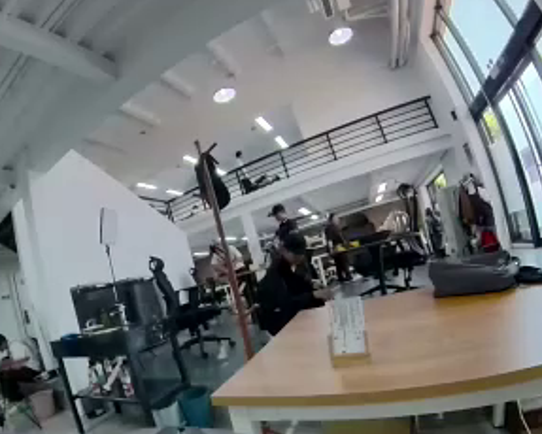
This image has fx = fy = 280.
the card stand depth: 0.73 meters.
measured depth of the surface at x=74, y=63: 1.65 meters.
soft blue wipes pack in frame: No.
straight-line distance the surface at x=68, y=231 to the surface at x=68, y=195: 0.51 meters.
